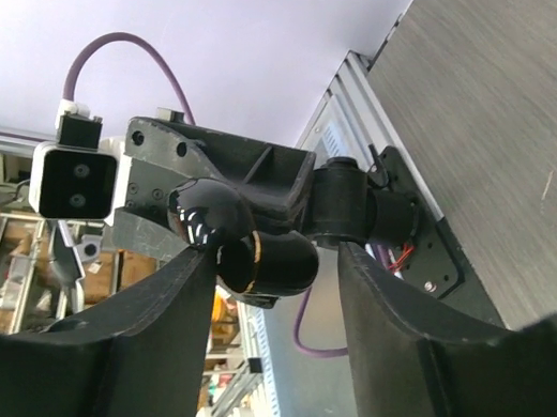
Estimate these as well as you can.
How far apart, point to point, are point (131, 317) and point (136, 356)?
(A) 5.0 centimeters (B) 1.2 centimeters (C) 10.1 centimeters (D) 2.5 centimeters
(B)
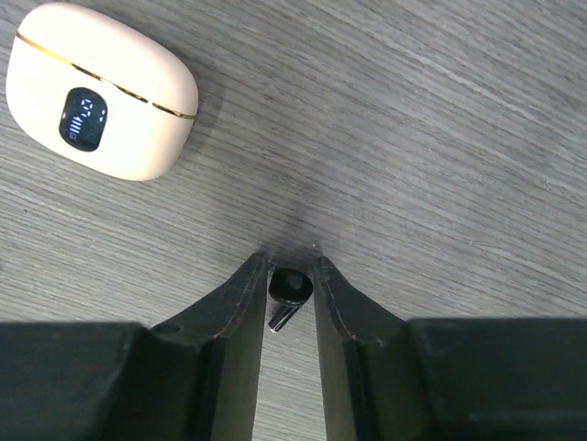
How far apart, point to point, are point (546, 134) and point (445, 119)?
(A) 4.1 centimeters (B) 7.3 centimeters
(A)
